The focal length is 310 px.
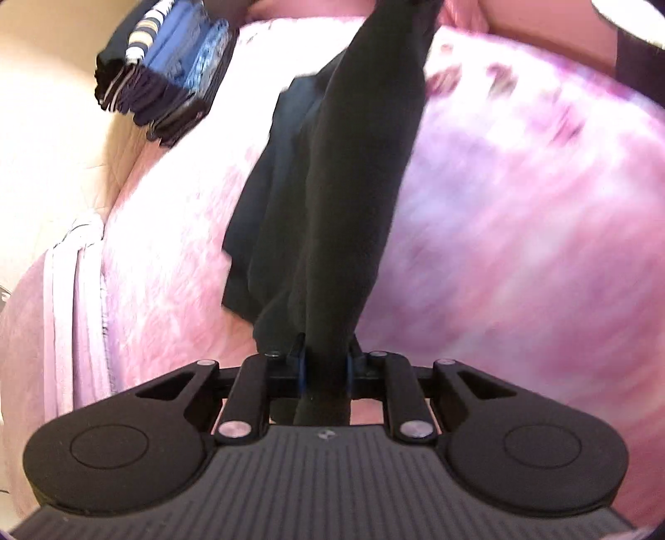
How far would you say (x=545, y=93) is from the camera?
0.556ft

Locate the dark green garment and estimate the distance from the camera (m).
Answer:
(345, 200), 0.097 m

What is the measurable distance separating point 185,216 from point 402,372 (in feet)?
1.61

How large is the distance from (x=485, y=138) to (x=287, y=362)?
0.21 meters

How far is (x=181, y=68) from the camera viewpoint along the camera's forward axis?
52.2cm

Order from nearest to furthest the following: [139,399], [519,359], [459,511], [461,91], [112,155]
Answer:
1. [459,511]
2. [139,399]
3. [519,359]
4. [461,91]
5. [112,155]

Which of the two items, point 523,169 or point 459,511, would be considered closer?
point 459,511

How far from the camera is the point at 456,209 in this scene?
8.06 inches

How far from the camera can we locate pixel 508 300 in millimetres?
170

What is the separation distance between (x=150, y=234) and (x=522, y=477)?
2.292 feet

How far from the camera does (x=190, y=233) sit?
45.4 cm

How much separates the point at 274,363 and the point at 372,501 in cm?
6.5

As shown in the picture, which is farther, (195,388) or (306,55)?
(306,55)

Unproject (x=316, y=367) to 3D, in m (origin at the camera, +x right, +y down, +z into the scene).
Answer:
(-0.005, 0.035, 0.113)

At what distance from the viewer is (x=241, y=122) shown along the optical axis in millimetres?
452

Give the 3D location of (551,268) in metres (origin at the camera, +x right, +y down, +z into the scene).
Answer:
(0.138, -0.003, 0.156)

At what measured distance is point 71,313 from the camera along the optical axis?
1.840 feet

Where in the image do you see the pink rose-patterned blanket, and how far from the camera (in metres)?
(520,249), 0.172 metres

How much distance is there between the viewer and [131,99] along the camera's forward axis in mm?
519
